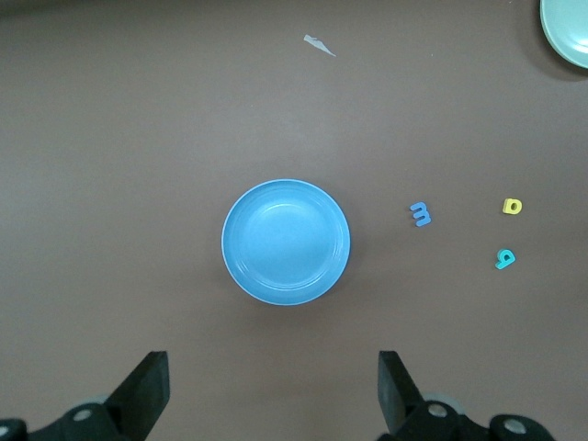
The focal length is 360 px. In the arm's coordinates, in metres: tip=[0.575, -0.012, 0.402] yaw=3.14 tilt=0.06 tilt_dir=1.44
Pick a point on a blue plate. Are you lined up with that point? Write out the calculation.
Blue plate: at (287, 243)
Spot straight below the gripper: (292, 227)
Error right in the picture ≈ -0.009 m
Error up in the picture ≈ -0.025 m
Picture right, in the arm's axes = (cos(yaw), sin(yaw)) = (cos(3.14), sin(3.14)) = (-1.000, 0.002)
Picture up, in the arm's axes = (-sin(yaw), cos(yaw)) = (-0.002, -1.000)
Move = error right × picture right + error up × picture up = -0.009 × (-1.000, 0.002) + (-0.025) × (-0.002, -1.000) = (0.009, 0.025) m
Goal = tip + move = (0.575, -0.012) + (0.009, 0.025) = (0.584, 0.013) m
Length of the move = √(0.009² + 0.025²) = 0.027 m
Lined up (within 0.02 m)? 0.027 ≥ 0.02, so no
